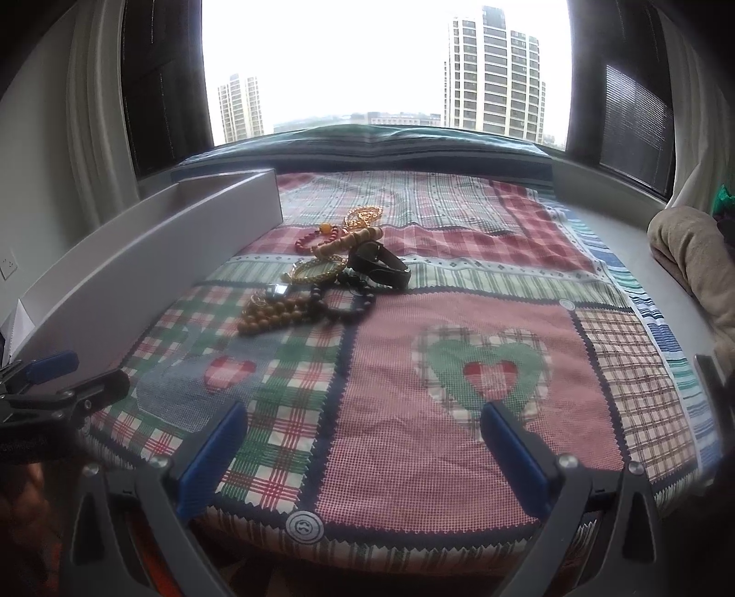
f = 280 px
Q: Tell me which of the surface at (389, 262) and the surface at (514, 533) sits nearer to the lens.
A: the surface at (514, 533)
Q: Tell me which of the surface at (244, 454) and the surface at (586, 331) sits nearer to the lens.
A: the surface at (244, 454)
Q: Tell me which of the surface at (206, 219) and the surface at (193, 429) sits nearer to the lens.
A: the surface at (193, 429)
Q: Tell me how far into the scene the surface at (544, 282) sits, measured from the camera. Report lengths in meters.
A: 0.299 m
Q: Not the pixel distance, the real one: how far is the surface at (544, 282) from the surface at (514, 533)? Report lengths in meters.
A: 0.288 m
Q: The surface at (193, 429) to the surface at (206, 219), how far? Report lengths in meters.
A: 0.265 m
